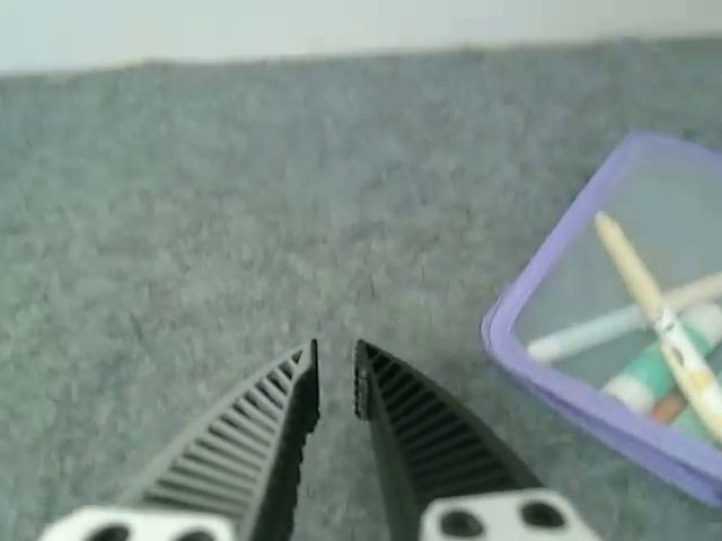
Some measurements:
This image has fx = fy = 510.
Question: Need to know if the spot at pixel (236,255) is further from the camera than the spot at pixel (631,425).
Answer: Yes

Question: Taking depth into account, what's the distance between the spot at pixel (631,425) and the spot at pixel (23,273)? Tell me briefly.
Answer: Estimated: 0.318 m.

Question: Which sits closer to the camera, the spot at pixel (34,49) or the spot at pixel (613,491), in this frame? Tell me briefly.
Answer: Looks like the spot at pixel (613,491).

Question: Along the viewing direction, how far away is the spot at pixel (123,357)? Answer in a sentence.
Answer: The spot at pixel (123,357) sits about 0.252 m away.

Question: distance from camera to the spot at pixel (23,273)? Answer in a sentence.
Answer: I'd say 0.286 m.

